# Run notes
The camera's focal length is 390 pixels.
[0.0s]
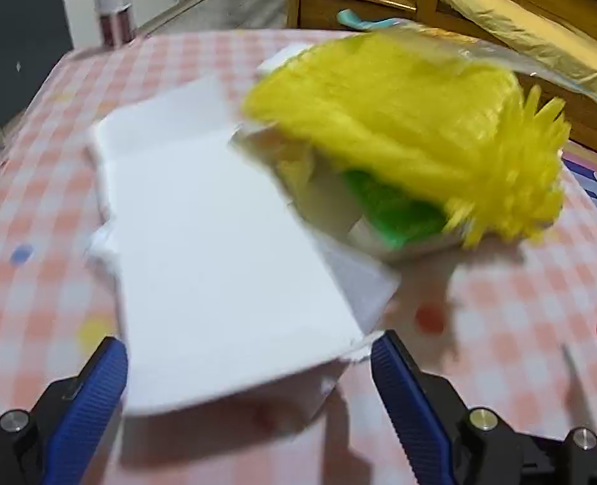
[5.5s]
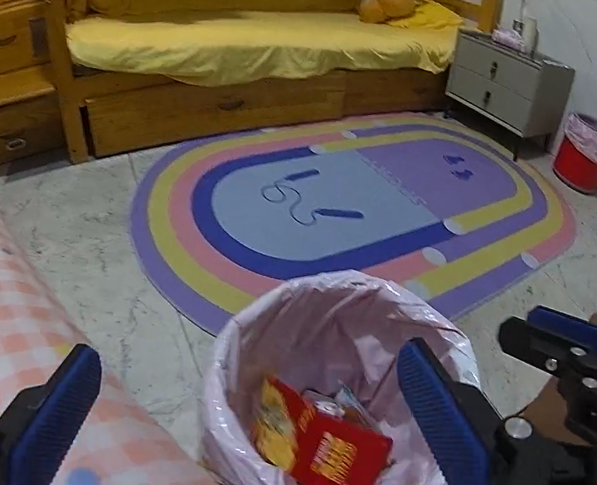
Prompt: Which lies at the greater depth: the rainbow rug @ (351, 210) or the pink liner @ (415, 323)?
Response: rainbow rug

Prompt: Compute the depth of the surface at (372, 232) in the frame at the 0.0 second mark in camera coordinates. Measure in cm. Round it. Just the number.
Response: 16

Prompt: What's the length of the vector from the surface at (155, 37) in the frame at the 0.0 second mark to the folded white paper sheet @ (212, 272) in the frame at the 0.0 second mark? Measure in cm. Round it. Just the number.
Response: 32

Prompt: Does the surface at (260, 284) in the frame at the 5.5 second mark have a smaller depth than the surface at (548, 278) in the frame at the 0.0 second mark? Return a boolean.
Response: False

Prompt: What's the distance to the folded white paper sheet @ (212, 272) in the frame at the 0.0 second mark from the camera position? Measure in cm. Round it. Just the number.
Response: 15

